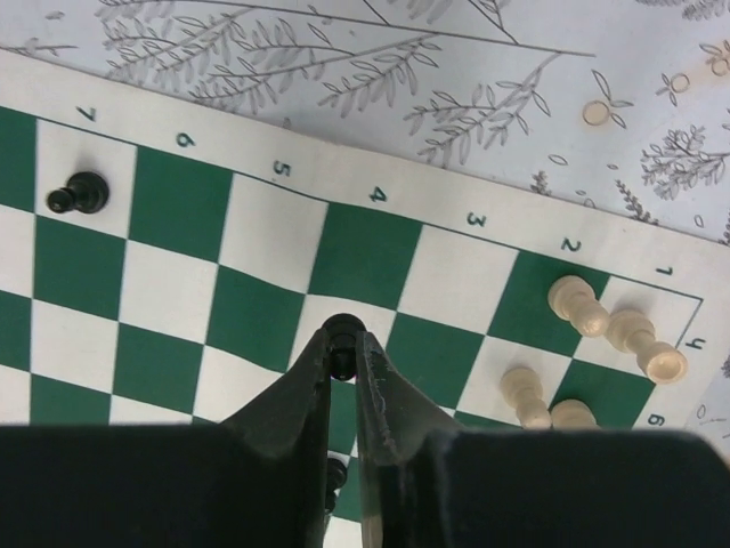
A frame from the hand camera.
- nearest to cam (pixel (574, 353)|pixel (315, 380)): pixel (315, 380)
- pixel (139, 32) → pixel (103, 349) length: 5.0 inches
- depth at pixel (615, 299): 7.6 inches
- pixel (438, 299) distance to camera: 7.6 inches
- distance pixel (438, 299) to pixel (315, 380): 4.1 inches
- pixel (103, 349) behind pixel (499, 129) (depth): 1.3 inches
